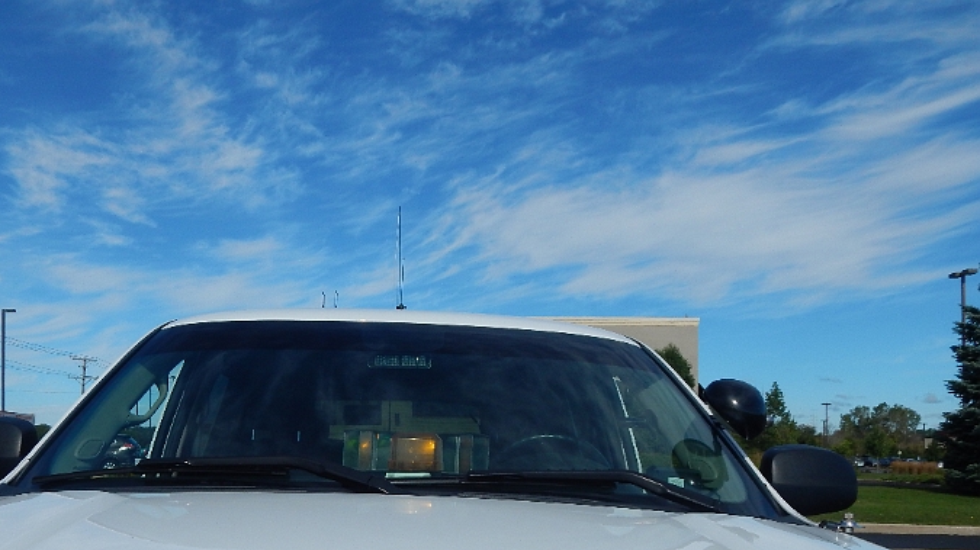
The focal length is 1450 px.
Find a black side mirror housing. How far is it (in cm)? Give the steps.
Position in the image: (810, 478)
Opposite edges: (762, 459), (858, 497)
Size in the image = √((858 - 762)² + (497 - 459)²) = 103 px
True size ≈ 20.7 cm
Distance from the camera = focal length · true size / size in the image = 1450 · 20.7 / 103 = 291.4 cm
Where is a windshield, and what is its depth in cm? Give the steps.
Position in the image: (404, 415)
Opposite edges: (84, 404), (729, 444)
Size in the image = √((729 - 84)² + (444 - 404)²) = 646 px
True size ≈ 137.6 cm
Distance from the camera = focal length · true size / size in the image = 1450 · 137.6 / 646 = 308.9 cm
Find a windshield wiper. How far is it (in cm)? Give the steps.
Position in the image: (224, 472)
Opposite edges: (35, 478), (392, 489)
Size in the image = √((392 - 35)² + (489 - 478)²) = 357 px
True size ≈ 66.0 cm
Distance from the camera = focal length · true size / size in the image = 1450 · 66.0 / 357 = 268.1 cm
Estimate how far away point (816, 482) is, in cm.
291.1
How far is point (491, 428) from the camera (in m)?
3.05
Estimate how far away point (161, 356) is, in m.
3.22
